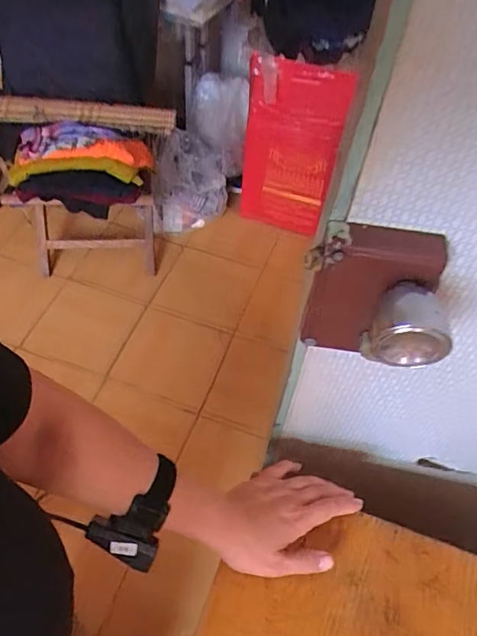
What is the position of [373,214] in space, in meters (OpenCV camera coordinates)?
(0.084, -0.064, 0.322)

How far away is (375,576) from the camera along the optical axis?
1.653 ft

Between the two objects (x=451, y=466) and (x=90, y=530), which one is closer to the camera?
(x=90, y=530)

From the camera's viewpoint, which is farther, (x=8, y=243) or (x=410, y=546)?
(x=8, y=243)

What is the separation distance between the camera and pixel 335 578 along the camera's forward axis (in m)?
0.499

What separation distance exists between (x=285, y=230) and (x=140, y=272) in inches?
22.67

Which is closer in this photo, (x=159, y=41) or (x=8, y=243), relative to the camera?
(x=159, y=41)

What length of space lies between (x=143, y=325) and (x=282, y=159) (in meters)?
0.659

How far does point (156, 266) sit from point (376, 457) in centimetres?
118.3

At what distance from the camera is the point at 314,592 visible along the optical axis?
1.606 ft

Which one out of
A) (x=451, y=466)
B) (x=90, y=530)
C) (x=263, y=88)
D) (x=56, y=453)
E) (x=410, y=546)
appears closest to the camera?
(x=56, y=453)

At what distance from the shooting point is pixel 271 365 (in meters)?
1.569

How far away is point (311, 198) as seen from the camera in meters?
1.651

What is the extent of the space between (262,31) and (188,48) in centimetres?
43.7

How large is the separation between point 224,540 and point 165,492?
7.0cm

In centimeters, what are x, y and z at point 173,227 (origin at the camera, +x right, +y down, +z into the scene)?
(-22.0, -30.4, 172.2)

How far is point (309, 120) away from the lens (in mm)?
1397

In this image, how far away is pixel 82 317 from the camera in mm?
1685

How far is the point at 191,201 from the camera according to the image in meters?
1.667

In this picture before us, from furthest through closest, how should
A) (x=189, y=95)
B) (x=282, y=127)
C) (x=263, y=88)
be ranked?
(x=189, y=95) > (x=282, y=127) > (x=263, y=88)

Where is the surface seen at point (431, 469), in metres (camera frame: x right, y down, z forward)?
(0.240, 0.189, 0.637)

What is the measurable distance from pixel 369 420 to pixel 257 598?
21.9 centimetres

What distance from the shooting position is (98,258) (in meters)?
1.611
